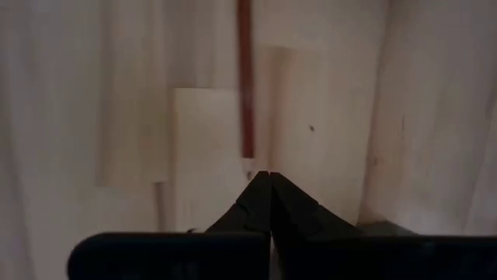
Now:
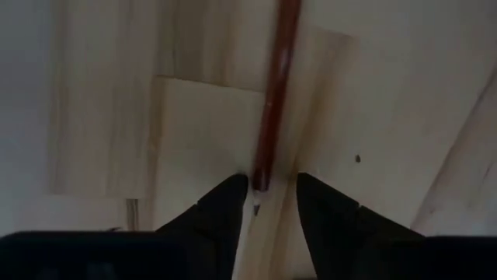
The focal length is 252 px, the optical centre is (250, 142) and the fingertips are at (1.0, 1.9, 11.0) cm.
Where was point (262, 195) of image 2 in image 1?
[251, 162]
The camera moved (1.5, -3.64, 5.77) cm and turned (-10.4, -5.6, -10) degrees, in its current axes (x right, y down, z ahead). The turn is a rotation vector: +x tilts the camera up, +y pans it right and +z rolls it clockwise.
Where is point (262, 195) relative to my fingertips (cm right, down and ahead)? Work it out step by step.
In image 1: (251, 162)
Lens distortion: small
With the camera's turn undone = (251, 162) rotated by (10.4, 5.6, 10) degrees = (276, 118)
Shift in y = 118 - 195 = -77 px
Pixels from centre = 118 - 142 = -24 px
Depth = (focal length * move down - pixels from centre * move ahead) / shift = (252 * (-3.64) - (-24) * 5.77) / (-77) = (-917.28 - (-138.48)) / (-77) = -778.8 / (-77) = 10.1 cm
Right of the camera = (x - centre x) * depth / focal length = (262 - 250) * 10.1 / 252 = 0.5 cm
Down from the camera = (y - centre y) * depth / focal length = (195 - 142) * 10.1 / 252 = 2.1 cm
Offset = (right, down, depth) - fingertips = (0.5, 2.1, 10.1) - (1.0, 1.9, 11.0) = (-0.5, 0.2, -0.9) cm
Between the fingers? yes
